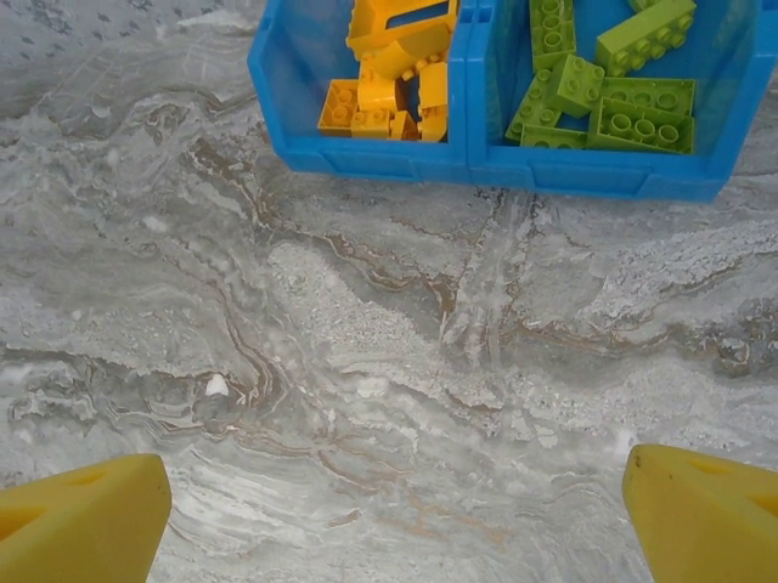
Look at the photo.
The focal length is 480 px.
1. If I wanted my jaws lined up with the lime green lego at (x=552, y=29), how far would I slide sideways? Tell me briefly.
Probably 0.124 metres to the right.
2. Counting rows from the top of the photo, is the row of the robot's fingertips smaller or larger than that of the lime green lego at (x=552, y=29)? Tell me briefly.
The row number is larger for the robot's fingertips.
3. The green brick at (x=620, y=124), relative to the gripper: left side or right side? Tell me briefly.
My answer: right.
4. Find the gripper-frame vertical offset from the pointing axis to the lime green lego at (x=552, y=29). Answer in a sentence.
The gripper should go 0.100 metres up.
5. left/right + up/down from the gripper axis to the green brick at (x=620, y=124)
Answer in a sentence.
Shift 0.156 metres to the right and 0.039 metres up.
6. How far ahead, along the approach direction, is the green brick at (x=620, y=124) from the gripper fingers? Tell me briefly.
0.267 metres along the approach axis.
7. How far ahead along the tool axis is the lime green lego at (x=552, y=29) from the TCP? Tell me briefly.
0.343 metres forward.
